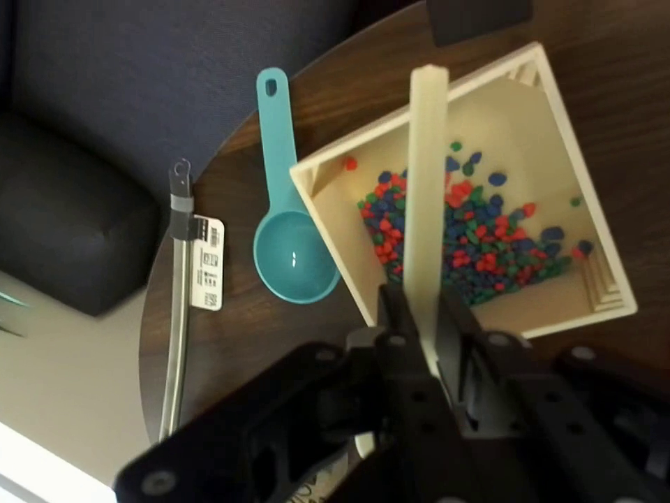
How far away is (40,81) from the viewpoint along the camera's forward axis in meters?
1.168

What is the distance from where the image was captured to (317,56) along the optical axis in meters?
1.015

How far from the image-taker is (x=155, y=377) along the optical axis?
1.457 feet

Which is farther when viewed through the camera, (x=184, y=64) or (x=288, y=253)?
(x=184, y=64)

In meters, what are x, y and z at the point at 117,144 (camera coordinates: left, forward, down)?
(0.496, 1.164, -0.243)

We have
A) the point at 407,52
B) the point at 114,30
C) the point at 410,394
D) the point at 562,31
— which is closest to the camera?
the point at 410,394

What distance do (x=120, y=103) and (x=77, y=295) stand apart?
445mm

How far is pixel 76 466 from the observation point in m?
0.985

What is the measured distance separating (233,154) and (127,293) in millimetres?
1049

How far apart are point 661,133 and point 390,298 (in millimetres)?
202

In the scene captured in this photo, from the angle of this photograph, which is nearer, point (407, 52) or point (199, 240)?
point (407, 52)

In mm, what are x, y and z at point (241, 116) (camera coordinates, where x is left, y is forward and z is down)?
(188, 1032, -272)

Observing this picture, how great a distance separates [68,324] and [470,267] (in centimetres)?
112.4

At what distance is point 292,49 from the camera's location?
3.171 feet

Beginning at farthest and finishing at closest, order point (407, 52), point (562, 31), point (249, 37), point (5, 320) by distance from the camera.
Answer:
point (5, 320) > point (249, 37) > point (407, 52) > point (562, 31)

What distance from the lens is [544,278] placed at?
0.305 m

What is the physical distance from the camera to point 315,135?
328mm

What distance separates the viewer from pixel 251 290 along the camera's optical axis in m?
0.386

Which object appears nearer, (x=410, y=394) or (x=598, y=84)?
(x=410, y=394)

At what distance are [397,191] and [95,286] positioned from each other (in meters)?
1.041

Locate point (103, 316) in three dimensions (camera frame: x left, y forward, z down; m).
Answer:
(0.560, 1.233, 0.158)

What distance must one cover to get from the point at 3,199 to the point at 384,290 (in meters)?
1.169

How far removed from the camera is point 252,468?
3.48 inches
